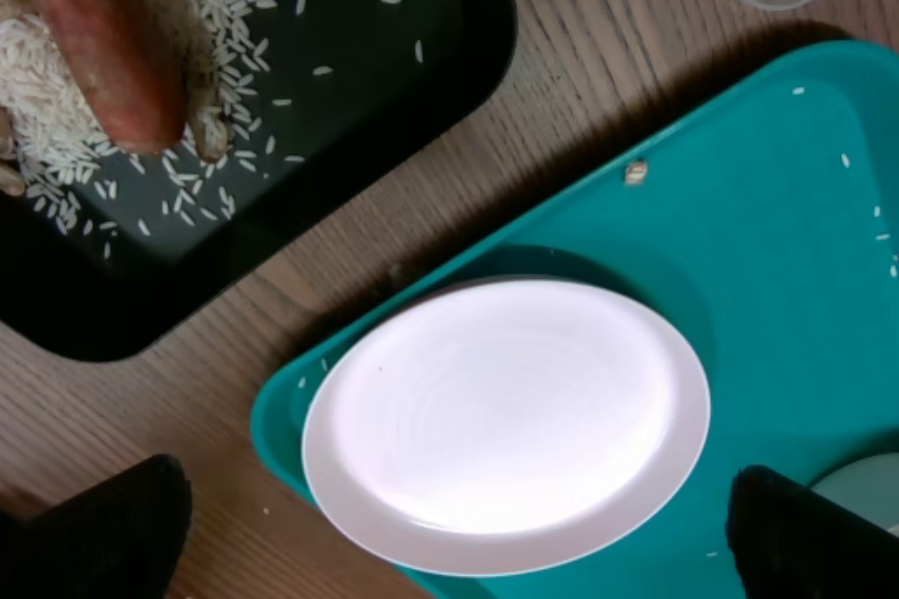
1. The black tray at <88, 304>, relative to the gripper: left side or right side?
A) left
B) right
A
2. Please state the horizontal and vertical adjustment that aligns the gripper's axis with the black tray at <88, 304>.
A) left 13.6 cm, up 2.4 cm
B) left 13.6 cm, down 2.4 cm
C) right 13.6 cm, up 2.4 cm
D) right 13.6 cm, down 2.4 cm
B
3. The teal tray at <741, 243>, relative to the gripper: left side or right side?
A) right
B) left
A
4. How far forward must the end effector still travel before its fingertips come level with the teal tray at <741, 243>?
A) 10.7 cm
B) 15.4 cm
B
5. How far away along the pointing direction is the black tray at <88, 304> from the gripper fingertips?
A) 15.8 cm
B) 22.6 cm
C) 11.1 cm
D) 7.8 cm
C
